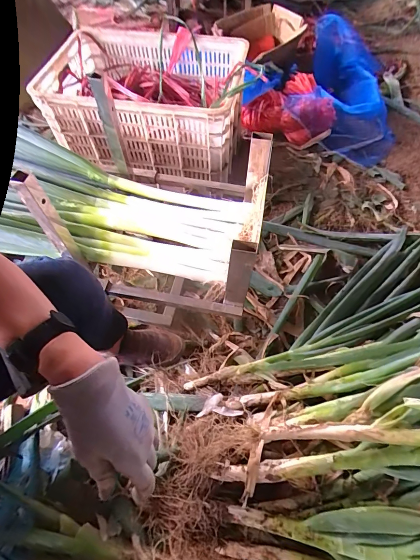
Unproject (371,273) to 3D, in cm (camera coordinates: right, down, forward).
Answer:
(40.7, -1.8, 82.0)

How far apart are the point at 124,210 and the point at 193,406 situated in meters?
0.44

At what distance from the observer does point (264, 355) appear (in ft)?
2.40

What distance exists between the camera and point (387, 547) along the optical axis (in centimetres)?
45.7

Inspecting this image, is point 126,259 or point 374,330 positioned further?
point 374,330

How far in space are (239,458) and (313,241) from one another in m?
0.57

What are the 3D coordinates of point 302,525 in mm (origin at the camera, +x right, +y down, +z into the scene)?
(141, 371, 491)

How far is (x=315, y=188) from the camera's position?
3.263 feet

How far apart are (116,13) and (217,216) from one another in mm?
1509

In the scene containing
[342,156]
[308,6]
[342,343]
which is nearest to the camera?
[342,343]

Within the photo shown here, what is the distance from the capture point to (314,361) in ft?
2.16

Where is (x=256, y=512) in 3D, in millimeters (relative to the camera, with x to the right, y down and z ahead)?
(74, 371, 518)

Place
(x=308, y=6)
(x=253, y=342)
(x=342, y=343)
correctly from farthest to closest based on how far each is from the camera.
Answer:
(x=308, y=6) > (x=253, y=342) > (x=342, y=343)

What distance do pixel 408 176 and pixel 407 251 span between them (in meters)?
0.32

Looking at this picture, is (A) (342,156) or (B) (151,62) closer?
(B) (151,62)

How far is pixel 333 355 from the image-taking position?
664 mm

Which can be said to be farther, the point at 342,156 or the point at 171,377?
the point at 342,156

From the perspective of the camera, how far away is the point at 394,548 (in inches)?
17.91

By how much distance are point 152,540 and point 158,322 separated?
41.2 cm

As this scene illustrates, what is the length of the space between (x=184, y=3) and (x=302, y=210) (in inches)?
51.86

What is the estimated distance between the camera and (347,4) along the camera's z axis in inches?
50.55

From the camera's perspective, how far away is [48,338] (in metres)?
0.31

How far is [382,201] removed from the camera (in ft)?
3.16
